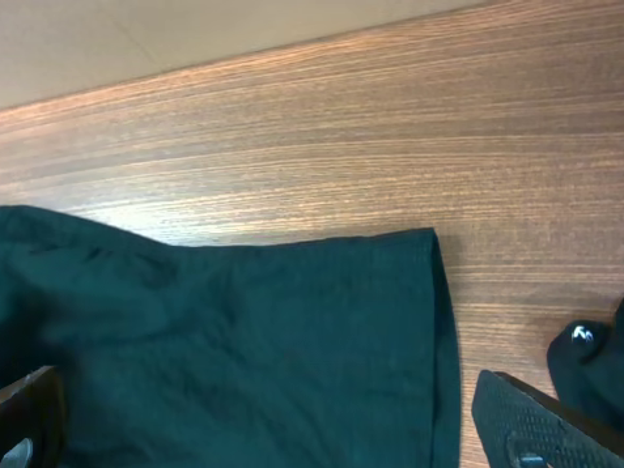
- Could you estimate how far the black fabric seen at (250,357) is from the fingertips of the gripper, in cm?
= 24.1
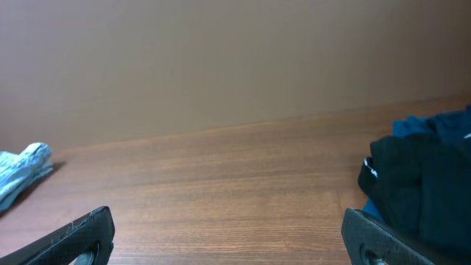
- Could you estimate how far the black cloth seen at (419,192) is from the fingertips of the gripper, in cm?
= 29.6
